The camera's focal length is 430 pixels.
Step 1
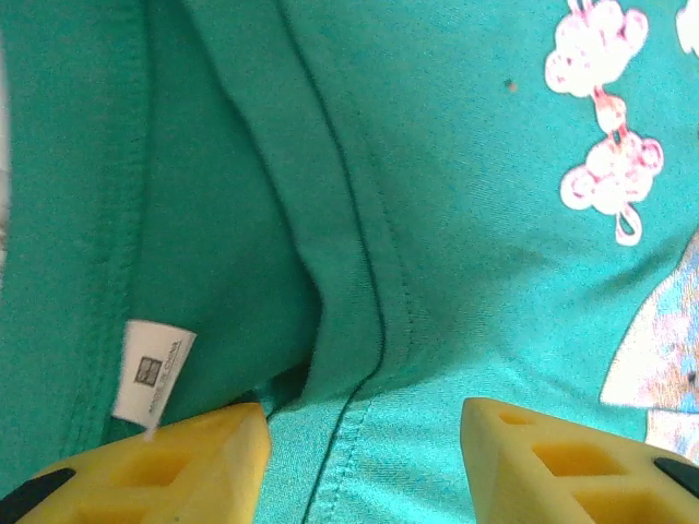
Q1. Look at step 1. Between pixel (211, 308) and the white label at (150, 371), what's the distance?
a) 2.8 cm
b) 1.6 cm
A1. b)

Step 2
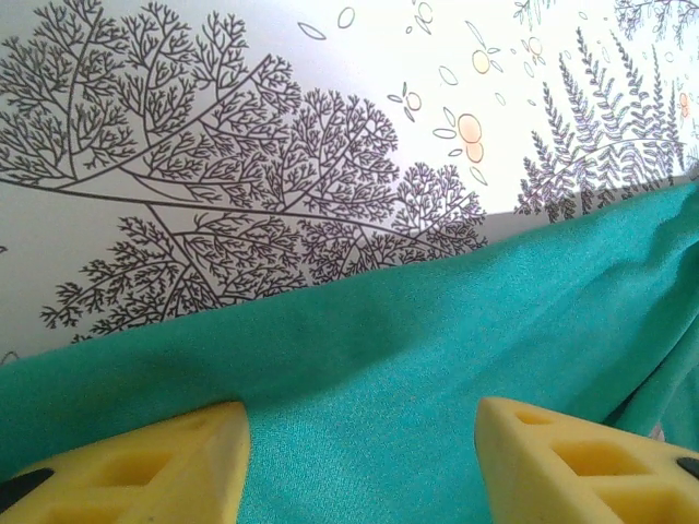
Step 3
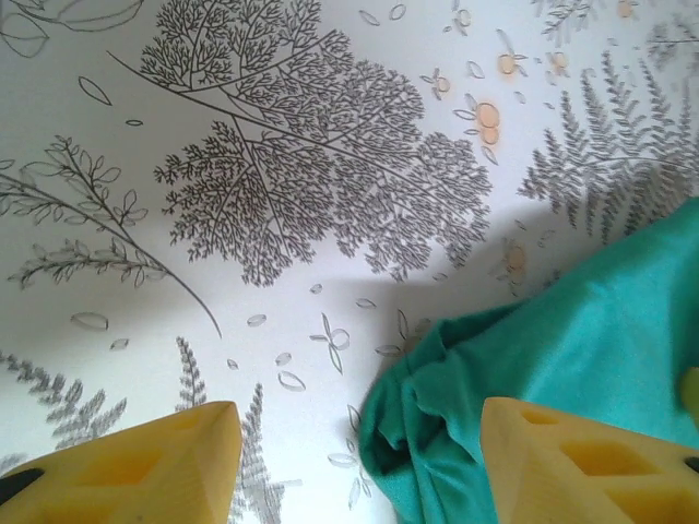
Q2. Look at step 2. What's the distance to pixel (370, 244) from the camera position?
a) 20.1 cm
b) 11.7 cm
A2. b)

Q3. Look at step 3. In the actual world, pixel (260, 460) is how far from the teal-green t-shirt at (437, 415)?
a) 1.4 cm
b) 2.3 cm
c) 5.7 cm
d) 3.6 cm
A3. c)

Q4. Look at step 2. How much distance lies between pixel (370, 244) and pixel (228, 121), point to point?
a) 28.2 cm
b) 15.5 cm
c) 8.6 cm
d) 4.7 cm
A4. d)

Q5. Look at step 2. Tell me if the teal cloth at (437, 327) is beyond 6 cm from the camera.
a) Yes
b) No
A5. a)

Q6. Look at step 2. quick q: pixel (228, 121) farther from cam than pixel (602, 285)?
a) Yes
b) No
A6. b)

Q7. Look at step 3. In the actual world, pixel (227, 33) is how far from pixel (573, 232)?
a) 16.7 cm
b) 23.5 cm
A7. a)

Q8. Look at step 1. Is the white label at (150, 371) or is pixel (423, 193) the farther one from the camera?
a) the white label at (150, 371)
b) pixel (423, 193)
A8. b)

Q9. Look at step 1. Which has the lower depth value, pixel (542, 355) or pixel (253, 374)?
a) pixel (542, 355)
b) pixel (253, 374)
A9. b)

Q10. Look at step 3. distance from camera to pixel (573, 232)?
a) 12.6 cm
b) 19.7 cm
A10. b)

